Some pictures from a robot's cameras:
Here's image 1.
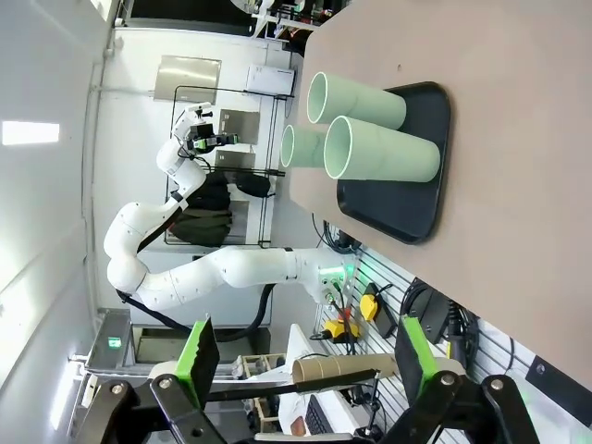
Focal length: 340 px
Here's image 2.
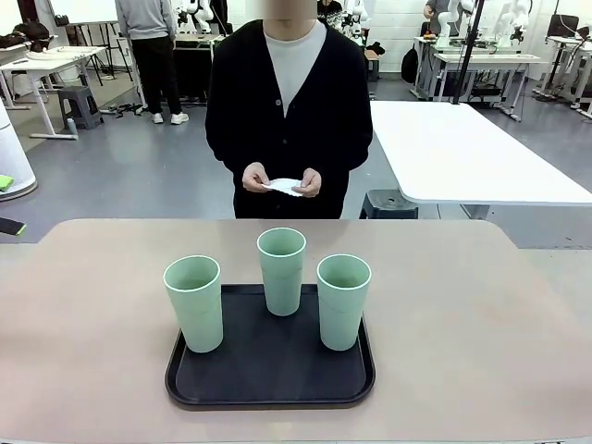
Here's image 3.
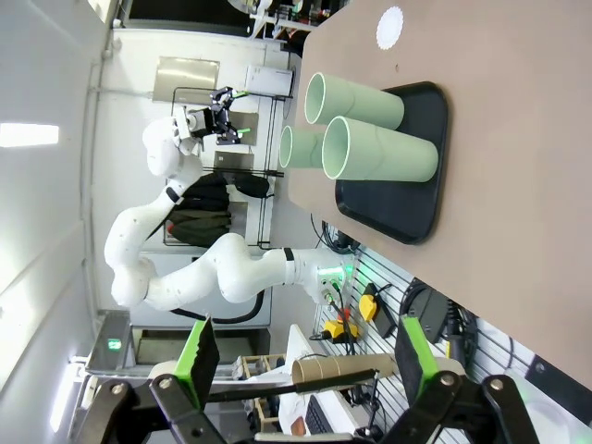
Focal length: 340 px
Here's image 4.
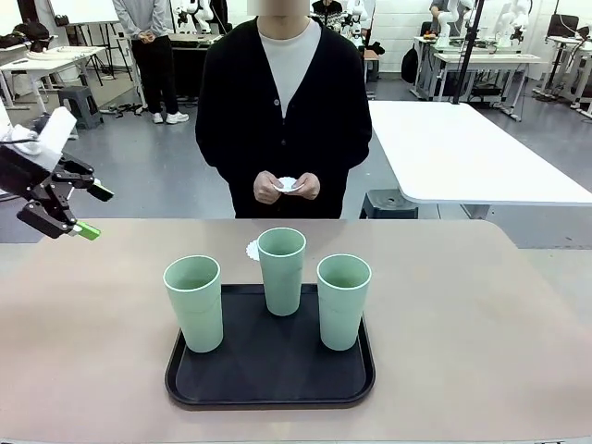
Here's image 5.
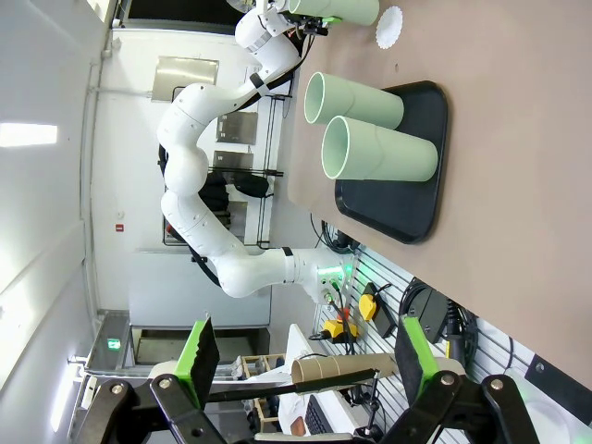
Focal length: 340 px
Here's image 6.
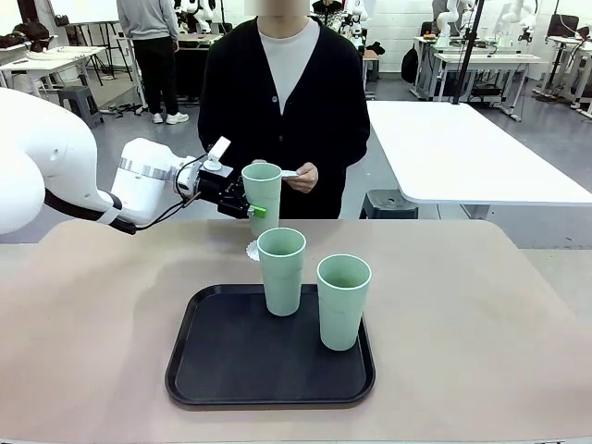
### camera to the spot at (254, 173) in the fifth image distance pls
14.3 ft

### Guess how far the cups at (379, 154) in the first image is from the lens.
1.4 ft

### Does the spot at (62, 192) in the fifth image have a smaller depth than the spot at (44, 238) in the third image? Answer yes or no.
no

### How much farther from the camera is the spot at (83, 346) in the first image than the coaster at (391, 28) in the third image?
10.4 ft

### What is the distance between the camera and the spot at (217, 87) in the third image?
13.2 ft

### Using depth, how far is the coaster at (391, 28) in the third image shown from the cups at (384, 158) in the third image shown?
1.1 ft

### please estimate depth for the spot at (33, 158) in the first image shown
7.9 ft

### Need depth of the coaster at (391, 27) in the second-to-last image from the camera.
1.8 ft

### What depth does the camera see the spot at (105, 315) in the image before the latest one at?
14.7 ft

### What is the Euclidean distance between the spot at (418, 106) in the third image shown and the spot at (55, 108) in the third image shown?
12.0 ft

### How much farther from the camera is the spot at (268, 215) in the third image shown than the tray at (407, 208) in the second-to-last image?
13.1 ft

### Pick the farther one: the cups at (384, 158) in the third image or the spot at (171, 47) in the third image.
the spot at (171, 47) in the third image

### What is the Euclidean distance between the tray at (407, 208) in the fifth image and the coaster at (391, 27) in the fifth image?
1.2 ft

